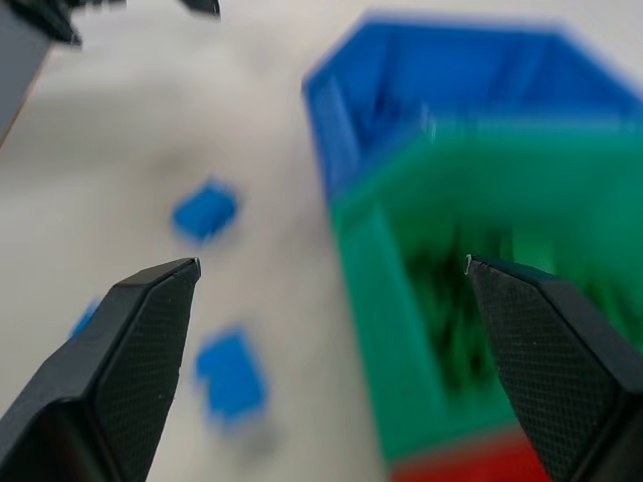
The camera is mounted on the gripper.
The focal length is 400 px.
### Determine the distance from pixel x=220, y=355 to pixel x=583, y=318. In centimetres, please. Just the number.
13.3

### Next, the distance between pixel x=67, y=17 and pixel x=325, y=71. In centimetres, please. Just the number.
15.4

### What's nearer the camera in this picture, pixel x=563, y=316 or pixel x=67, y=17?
pixel x=563, y=316

